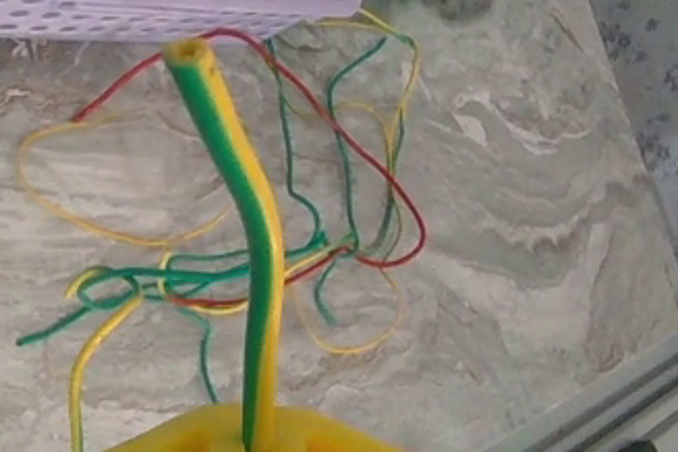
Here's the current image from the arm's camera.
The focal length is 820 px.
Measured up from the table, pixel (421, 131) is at 0.0 centimeters.
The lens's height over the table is 35.4 centimeters.
